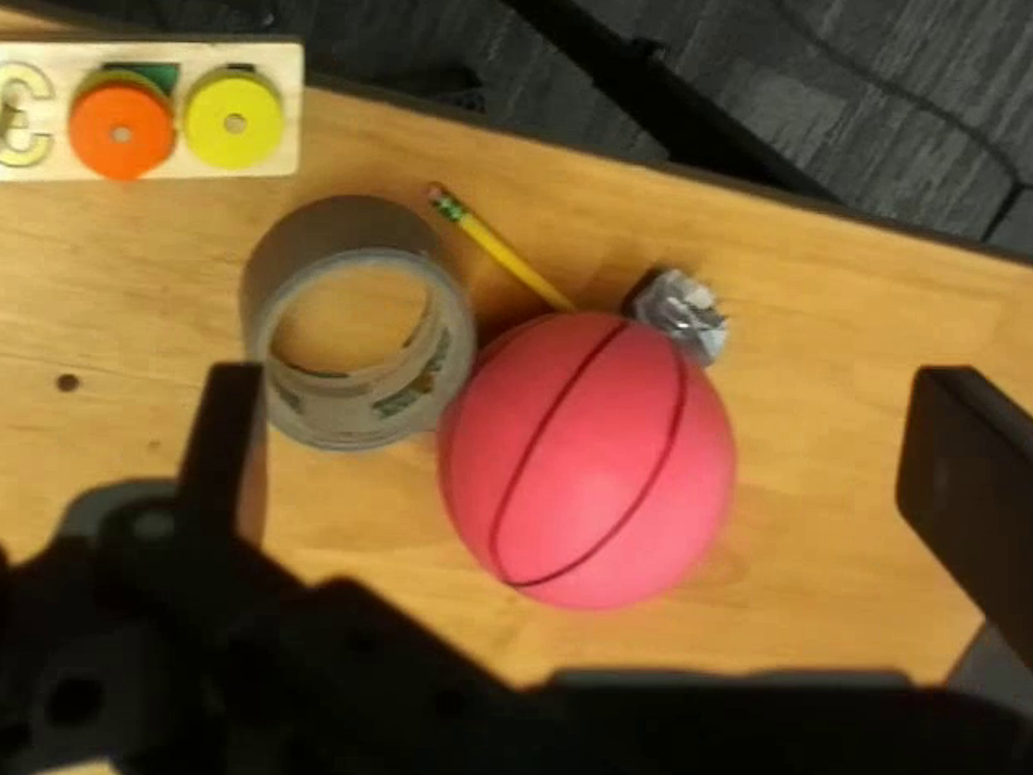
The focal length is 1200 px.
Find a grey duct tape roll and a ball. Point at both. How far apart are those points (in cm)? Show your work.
Grey duct tape roll: pixel (347, 412), depth ~ 49.9 cm
Ball: pixel (587, 442), depth ~ 44.5 cm
Gap across the image ~ 9.0 cm
Depth gap = 49.9 - 44.5 = 5.4 cm
Distance = sqrt(gap across the image**2 + depth gap**2) = sqrt(9.0**2 + 5.4**2) = 10.5 cm
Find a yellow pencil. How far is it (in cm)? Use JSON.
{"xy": [442, 197], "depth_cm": 49.1}
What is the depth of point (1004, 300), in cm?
56.6
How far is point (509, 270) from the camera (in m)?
0.507
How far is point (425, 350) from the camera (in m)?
0.509
